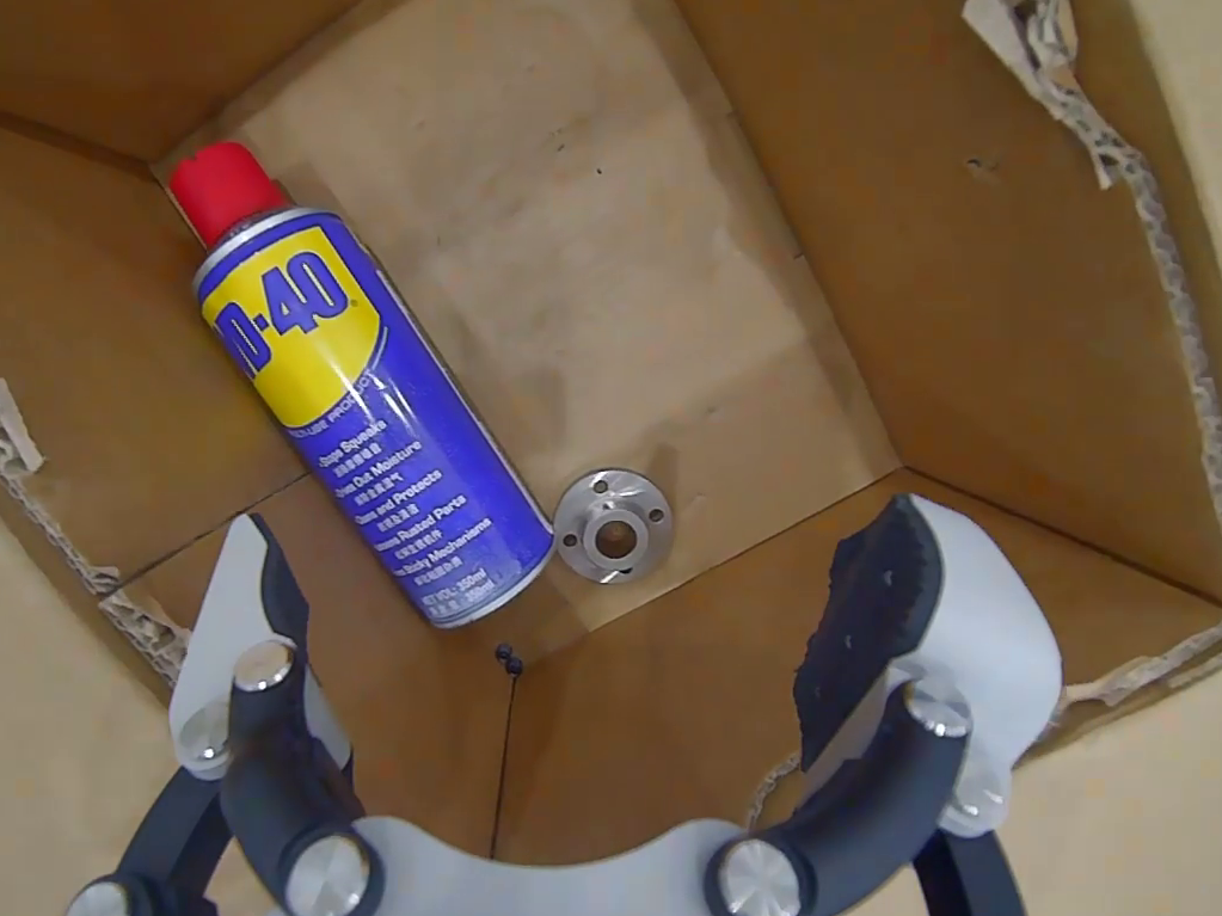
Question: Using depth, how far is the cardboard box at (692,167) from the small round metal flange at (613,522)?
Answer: 15.5 centimetres

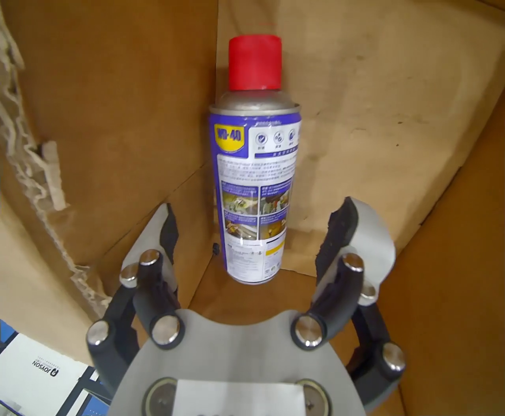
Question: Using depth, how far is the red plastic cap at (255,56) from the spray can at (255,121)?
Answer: 3.8 centimetres

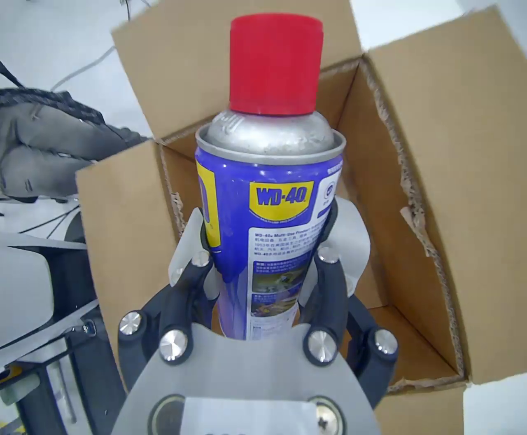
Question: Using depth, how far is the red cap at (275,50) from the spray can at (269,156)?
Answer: 3.3 centimetres

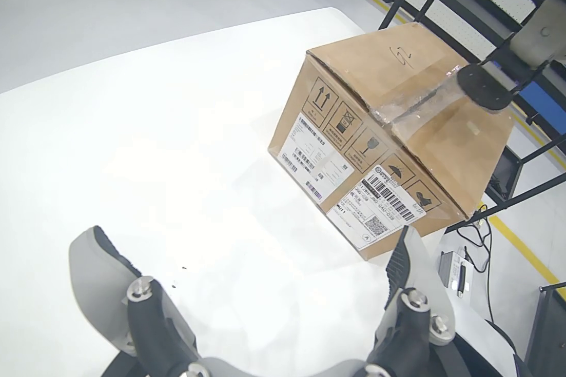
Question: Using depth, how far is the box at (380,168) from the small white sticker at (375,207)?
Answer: 5.4 centimetres

